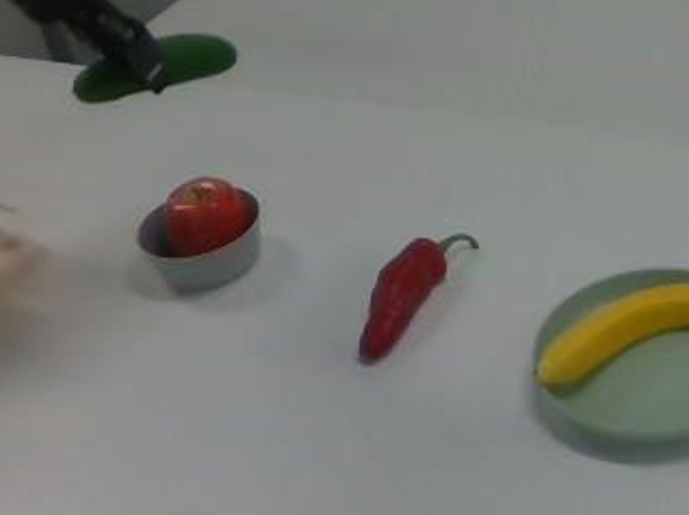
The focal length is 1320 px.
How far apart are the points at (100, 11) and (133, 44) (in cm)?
3.7
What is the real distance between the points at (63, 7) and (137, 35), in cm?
6.1
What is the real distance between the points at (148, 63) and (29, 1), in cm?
11.5
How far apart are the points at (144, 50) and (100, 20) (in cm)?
4.2
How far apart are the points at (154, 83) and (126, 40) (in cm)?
8.9
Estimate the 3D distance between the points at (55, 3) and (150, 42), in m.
0.085
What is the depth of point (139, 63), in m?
1.100
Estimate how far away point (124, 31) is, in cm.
107.1
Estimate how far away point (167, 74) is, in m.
1.159
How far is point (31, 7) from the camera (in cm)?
104.7
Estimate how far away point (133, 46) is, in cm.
107.8
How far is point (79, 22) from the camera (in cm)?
108.9
